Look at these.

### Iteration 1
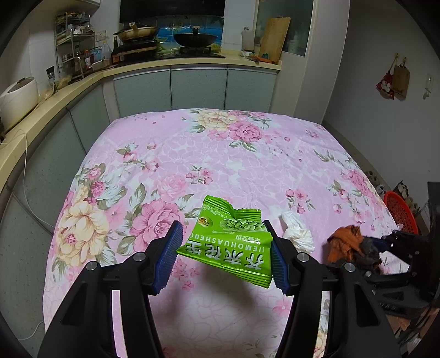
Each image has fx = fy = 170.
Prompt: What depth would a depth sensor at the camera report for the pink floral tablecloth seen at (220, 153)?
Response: about 30.8 cm

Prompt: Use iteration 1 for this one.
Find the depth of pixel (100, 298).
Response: about 4.7 cm


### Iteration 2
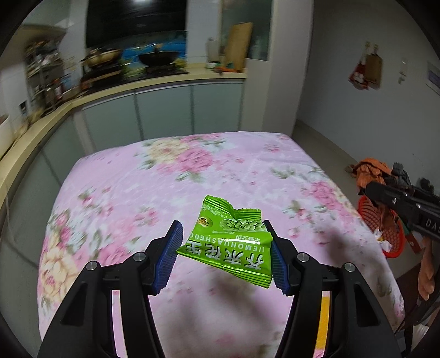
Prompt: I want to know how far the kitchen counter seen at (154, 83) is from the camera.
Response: about 84.0 cm

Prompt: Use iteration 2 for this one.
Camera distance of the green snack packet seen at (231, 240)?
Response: about 9.5 cm

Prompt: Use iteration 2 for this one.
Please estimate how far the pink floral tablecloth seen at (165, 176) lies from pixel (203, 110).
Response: about 91.7 cm

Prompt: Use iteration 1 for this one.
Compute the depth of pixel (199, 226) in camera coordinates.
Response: about 10.5 cm

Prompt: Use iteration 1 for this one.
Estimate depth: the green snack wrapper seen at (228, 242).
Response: about 9.5 cm

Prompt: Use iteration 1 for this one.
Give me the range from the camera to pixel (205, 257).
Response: about 9.3 cm

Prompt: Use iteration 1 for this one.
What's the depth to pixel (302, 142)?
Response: about 36.5 cm

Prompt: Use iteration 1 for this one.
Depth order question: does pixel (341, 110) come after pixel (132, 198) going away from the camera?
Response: yes

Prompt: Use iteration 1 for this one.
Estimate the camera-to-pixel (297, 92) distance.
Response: about 88.3 cm

